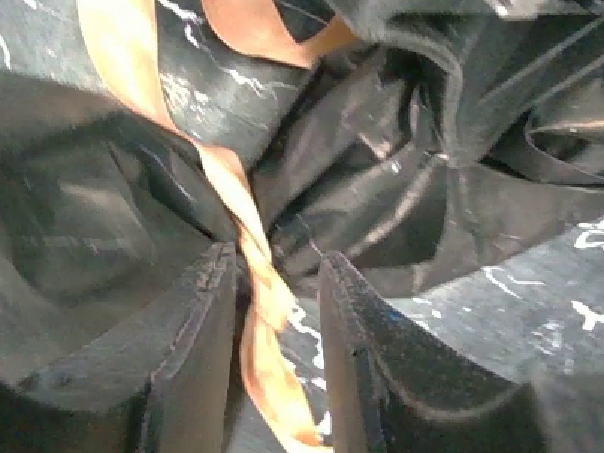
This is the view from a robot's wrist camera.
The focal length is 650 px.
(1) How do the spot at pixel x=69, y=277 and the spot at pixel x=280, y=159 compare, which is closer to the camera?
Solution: spot at pixel x=69, y=277
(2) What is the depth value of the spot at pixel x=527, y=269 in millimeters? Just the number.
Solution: 243
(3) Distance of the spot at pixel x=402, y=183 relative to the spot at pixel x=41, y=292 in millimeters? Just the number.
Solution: 95
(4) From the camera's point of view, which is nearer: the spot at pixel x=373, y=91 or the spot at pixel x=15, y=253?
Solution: spot at pixel x=15, y=253
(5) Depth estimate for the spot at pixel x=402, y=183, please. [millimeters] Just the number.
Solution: 175
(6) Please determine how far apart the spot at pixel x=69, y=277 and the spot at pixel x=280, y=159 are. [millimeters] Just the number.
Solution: 64
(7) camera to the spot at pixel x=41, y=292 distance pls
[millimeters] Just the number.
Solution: 141
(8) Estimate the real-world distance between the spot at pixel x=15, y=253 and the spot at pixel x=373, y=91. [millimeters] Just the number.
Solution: 92
